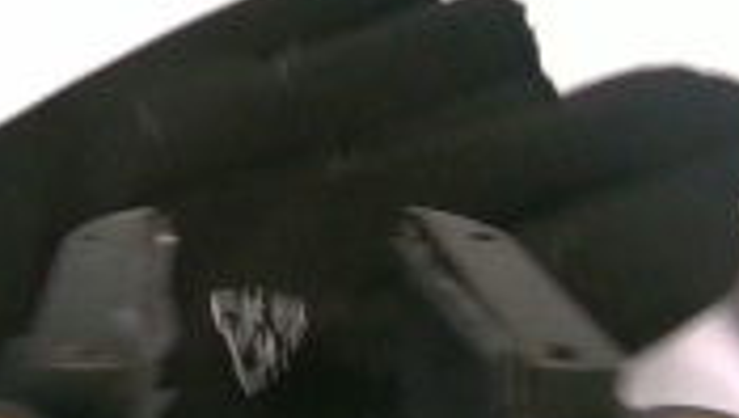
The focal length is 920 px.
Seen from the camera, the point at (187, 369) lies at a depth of 15.6 centimeters.
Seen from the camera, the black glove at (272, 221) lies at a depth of 17.2 centimeters.
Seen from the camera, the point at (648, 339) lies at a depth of 16.8 centimeters.
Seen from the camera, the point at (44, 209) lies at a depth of 17.3 centimeters.
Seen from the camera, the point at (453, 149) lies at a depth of 18.0 centimeters.
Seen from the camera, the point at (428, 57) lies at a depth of 19.0 centimeters.
